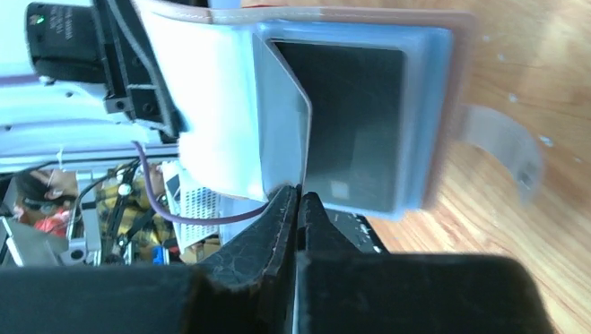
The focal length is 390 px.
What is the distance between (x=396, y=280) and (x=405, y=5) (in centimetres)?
24.9

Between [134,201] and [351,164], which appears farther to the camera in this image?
[134,201]

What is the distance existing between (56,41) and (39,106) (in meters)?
0.129

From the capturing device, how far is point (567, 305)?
0.522ft

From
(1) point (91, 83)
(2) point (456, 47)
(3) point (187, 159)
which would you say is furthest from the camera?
(1) point (91, 83)

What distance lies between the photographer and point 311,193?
0.144m

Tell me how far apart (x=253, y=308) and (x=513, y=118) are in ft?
0.557

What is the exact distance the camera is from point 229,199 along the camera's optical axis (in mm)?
899

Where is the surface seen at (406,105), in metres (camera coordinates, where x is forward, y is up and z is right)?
(0.143, 0.024, 0.042)

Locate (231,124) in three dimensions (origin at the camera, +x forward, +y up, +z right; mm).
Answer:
(181, 20, -29)

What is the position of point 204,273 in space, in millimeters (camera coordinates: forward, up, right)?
(41, -11, -9)

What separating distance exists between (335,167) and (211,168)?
7.3 cm

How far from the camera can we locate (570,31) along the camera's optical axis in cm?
14.6

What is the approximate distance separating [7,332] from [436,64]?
0.134 metres

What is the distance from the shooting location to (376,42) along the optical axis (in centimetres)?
13.3

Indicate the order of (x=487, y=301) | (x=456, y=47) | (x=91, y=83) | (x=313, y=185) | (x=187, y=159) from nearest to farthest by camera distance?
(x=487, y=301), (x=456, y=47), (x=313, y=185), (x=187, y=159), (x=91, y=83)

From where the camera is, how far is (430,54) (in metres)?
0.132

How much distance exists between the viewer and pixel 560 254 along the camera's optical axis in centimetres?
16.0

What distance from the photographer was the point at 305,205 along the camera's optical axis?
0.129 metres

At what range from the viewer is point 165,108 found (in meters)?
0.197

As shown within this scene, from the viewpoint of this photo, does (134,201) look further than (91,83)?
Yes

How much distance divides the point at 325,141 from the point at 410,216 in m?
0.122

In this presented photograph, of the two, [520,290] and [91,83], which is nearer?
[520,290]
